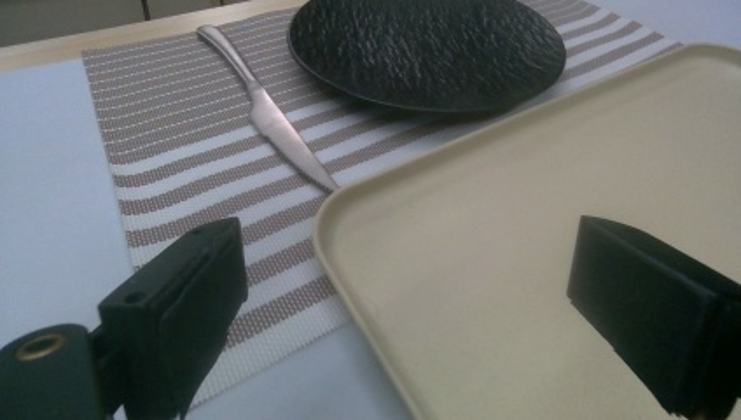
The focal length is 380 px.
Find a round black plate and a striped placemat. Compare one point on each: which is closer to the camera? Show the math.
Round black plate: pixel (439, 56), depth ~ 29.3 cm
Striped placemat: pixel (200, 172), depth ~ 21.8 cm
Depths: 21.8 < 29.3
Answer: striped placemat
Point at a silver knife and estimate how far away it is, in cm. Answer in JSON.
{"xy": [271, 123], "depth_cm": 24.4}
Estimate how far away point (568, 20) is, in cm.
35.9
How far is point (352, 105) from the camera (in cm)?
26.4
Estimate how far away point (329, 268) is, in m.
0.166
